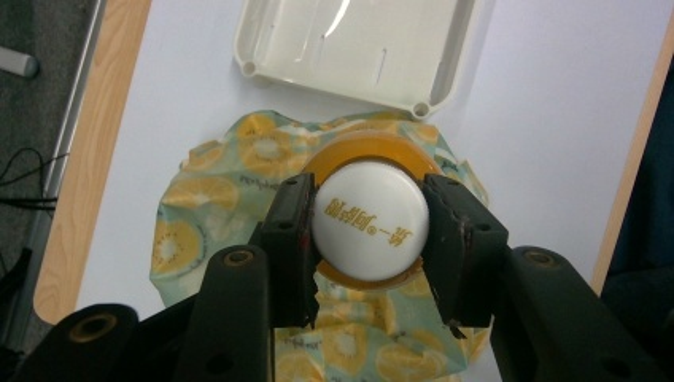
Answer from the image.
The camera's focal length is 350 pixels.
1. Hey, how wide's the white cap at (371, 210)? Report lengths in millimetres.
30 mm
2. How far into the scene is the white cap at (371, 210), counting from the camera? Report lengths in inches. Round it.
4 in
